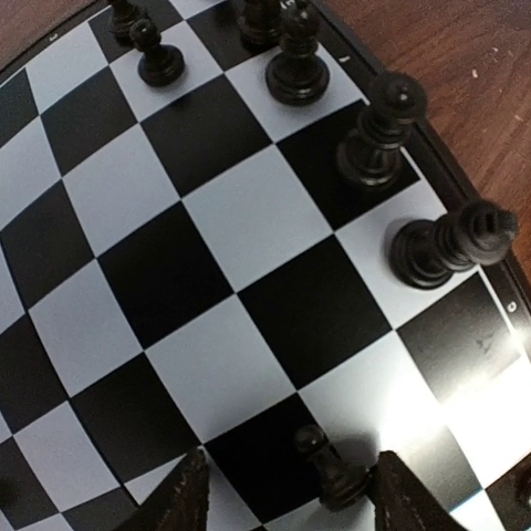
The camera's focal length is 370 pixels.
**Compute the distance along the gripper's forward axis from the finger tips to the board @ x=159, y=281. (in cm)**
2.8cm

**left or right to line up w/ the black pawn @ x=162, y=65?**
left

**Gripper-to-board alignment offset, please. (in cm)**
left: 3.8cm, then up: 4.4cm

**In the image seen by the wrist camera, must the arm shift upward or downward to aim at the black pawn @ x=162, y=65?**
up

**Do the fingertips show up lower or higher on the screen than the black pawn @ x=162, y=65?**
lower

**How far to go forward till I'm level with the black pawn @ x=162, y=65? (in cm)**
5.5cm

